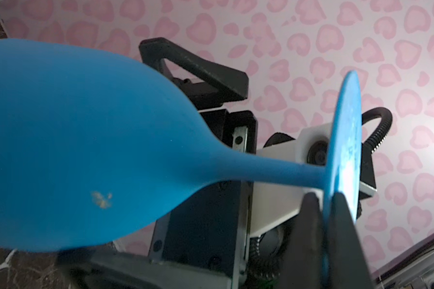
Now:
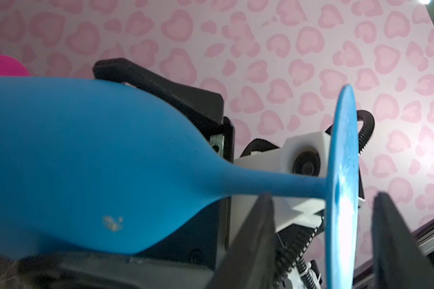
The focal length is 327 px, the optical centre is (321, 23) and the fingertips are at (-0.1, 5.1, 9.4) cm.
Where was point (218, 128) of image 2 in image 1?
[243, 121]
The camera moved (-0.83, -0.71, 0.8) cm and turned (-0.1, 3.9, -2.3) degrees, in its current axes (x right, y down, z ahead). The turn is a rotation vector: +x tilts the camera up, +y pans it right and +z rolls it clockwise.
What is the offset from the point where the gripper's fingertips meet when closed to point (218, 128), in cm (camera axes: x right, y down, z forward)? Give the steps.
Same point in image 1: (243, 121)
Lens distortion: small
With the camera's turn undone = (243, 121) rotated by (0.1, -3.9, 2.3) degrees = (215, 119)
Parallax in y = 119 - 128 = -9 px, too small to triangulate
Depth ≈ 22.5 cm
Right of the camera ≈ -7.1 cm
Down from the camera ≈ 6.8 cm
From the fingertips = (right, down, depth) - fingertips = (-7.1, 6.8, 22.5) - (-0.1, 5.1, 9.4) = (-7.0, 1.7, 13.1) cm
Would closing now pinch that exact spot? no
